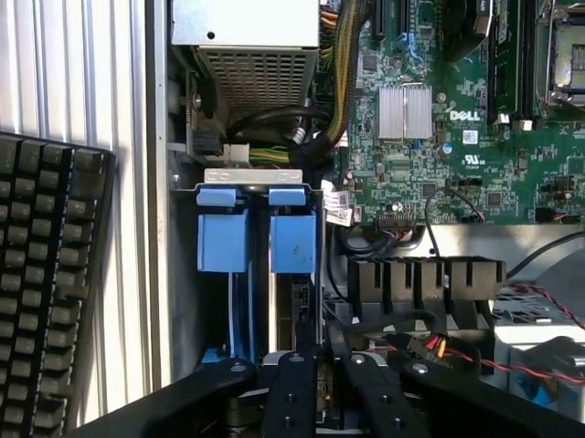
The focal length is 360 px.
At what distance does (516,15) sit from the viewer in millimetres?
274

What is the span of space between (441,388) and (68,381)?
12.59 inches

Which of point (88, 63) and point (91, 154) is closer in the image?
point (91, 154)

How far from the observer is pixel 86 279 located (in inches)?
11.82

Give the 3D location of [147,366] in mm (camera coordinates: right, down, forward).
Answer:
(-134, 134, 332)

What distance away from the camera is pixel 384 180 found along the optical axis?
305mm

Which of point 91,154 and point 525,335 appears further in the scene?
point 91,154

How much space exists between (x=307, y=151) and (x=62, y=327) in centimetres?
24.4

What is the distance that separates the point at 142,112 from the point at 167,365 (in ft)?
0.796

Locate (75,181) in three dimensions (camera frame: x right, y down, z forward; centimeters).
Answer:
(-17.5, -3.4, 28.8)

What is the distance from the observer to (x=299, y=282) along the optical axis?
172 millimetres

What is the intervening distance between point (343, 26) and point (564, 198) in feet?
0.806

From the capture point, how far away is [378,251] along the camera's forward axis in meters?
0.295

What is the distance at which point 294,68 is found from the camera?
17.6 centimetres

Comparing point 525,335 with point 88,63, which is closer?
point 525,335

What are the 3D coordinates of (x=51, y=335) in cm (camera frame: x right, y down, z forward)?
(-19.3, 9.0, 28.6)

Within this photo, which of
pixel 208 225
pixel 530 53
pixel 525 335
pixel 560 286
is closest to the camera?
pixel 208 225

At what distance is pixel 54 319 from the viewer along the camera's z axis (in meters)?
0.286

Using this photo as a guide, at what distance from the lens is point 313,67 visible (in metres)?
0.174

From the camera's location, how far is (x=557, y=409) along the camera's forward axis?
19.2 cm

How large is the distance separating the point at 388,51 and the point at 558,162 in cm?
17.8

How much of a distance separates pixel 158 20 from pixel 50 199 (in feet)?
0.663

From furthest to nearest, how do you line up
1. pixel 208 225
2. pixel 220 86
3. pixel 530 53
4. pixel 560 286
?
pixel 530 53
pixel 560 286
pixel 220 86
pixel 208 225
